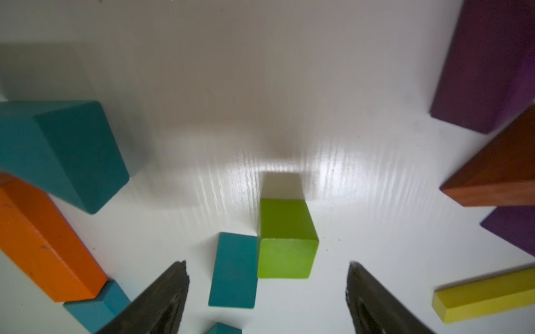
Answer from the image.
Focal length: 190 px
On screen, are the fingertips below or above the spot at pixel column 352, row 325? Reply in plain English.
The fingertips appear above the spot at pixel column 352, row 325 in the camera image.
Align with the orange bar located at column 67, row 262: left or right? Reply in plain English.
With the gripper as reference, the orange bar located at column 67, row 262 sits to the left.
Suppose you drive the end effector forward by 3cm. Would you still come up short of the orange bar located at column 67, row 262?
no
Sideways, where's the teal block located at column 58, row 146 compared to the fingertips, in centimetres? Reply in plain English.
The lateral shift required before the jaws line up with the teal block located at column 58, row 146 is 7.6cm left.
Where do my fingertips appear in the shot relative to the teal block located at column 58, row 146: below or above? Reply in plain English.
In the shot, the fingertips are below the teal block located at column 58, row 146.
